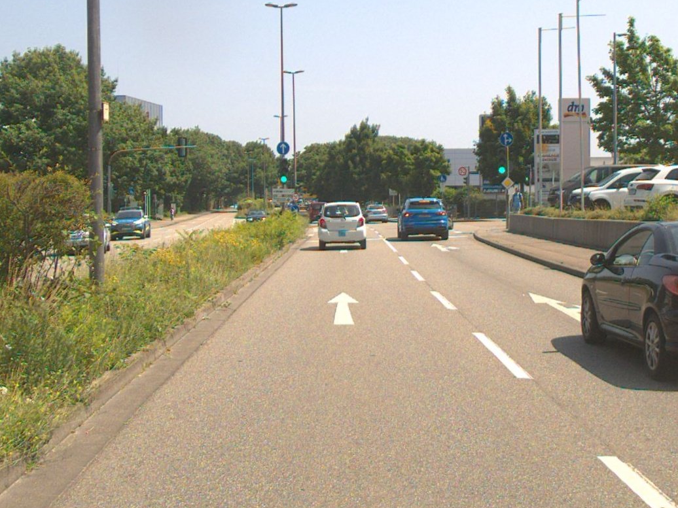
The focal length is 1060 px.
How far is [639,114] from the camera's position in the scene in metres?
52.2

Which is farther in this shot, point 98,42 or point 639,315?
point 98,42

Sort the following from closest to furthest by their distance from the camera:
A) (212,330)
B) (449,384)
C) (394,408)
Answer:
(394,408) → (449,384) → (212,330)

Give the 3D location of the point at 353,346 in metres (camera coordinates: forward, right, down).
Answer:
(11.51, 0.16, 0.96)

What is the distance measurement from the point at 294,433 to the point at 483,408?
162cm

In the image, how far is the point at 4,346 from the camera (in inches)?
301

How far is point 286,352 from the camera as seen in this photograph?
10.9m

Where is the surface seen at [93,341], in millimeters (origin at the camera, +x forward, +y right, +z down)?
(8243, -1900, 645)

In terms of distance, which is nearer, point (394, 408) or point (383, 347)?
point (394, 408)

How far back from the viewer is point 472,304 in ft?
52.9

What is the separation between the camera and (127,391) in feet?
28.7

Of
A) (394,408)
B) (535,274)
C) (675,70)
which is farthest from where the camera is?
(675,70)

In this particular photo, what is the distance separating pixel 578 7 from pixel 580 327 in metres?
23.6

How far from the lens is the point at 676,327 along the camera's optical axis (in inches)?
355

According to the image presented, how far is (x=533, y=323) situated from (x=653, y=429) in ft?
20.9

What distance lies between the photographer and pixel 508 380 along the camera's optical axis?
9.36 meters

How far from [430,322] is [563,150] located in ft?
114

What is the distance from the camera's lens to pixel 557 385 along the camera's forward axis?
9.14 m

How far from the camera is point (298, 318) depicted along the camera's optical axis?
14.2m

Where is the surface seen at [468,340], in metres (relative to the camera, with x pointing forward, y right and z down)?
(11.95, 1.46, 0.94)

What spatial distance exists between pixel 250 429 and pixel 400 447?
1.13m

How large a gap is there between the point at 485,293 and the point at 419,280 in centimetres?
334
